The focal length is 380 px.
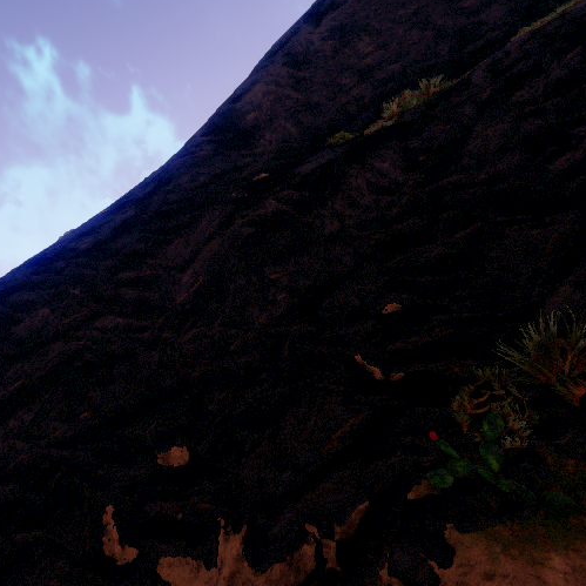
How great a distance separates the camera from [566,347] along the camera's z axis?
332 cm

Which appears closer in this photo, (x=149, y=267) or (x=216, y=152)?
(x=149, y=267)

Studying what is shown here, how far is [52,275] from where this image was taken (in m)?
7.27

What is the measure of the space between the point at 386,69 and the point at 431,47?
43.9 inches

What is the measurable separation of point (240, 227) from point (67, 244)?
476cm

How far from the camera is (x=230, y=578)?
3033 millimetres

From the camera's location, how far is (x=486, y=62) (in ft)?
22.4

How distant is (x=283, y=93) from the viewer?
32.6 ft

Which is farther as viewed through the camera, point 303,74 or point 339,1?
point 339,1

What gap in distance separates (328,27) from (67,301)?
1020 cm

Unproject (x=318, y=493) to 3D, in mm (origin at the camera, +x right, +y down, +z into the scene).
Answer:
(202, 1693, 3361)

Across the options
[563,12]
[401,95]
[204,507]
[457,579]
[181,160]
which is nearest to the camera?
[457,579]

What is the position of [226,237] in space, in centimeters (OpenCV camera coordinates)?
(-118, -97, 635)

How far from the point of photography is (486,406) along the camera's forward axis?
338 centimetres

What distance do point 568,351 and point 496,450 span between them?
3.77ft

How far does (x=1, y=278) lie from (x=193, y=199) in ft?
15.2

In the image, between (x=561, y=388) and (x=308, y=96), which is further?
(x=308, y=96)

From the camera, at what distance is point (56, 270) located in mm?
7358

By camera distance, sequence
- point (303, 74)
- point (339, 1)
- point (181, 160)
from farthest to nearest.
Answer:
point (339, 1), point (303, 74), point (181, 160)

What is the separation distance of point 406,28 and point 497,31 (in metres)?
2.25

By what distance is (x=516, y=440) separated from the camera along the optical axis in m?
3.11

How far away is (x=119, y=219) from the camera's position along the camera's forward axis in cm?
840

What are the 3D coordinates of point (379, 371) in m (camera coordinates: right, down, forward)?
(0.91, 0.82, 4.16)
